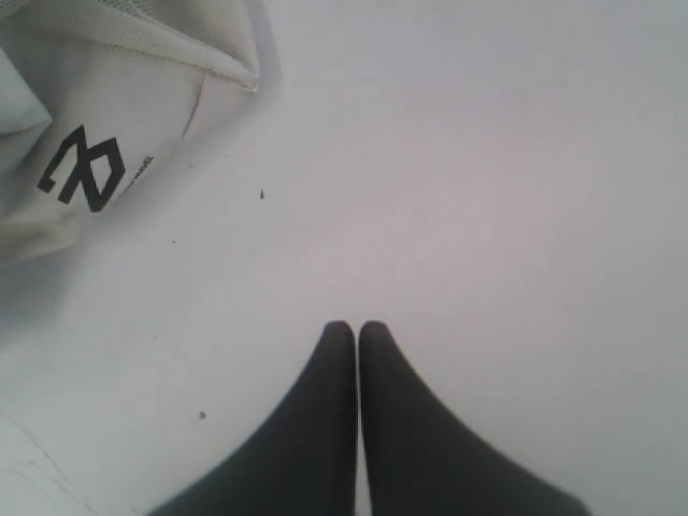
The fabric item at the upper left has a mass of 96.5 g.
Please report the distance between the lens and the black logo near (81, 166). No need to be exact.
=> 10 inches
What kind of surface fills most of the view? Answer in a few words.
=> A plain, whitish flat surface
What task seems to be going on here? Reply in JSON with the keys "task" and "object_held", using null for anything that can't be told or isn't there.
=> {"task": "possibly handling or folding a piece of fabric", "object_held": null}
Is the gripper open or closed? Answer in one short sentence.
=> The gripper is closed, or very nearly so.
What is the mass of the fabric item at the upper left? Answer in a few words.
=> 96.5 g
What is the depth value of the point at (33, 148)? No need to be exact.
=> 10 inches
